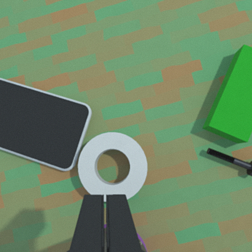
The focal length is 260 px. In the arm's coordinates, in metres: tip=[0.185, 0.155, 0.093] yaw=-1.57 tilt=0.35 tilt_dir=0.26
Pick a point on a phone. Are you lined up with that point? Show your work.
Phone: at (20, 120)
Going straight down, the gripper lands at: (115, 187)
Offset right in the picture ~ -0.095 m
Offset up in the picture ~ 0.065 m
Picture right, in the arm's axes = (cos(yaw), sin(yaw)) = (cos(-1.57), sin(-1.57)) = (0.001, -1.000)
Picture up, in the arm's axes = (-sin(yaw), cos(yaw)) = (1.000, 0.001)
Move = offset right * picture right + offset up * picture up = -0.095 * (0.001, -1.000) + 0.065 * (1.000, 0.001) = (0.065, 0.095) m
Target = tip + move = (0.185, 0.155) + (0.065, 0.095) = (0.250, 0.250) m
Distance to move = sqrt(0.065**2 + 0.095**2) = 0.115 m
Lined up (within 0.02 m)? 0.115 >= 0.02, so no
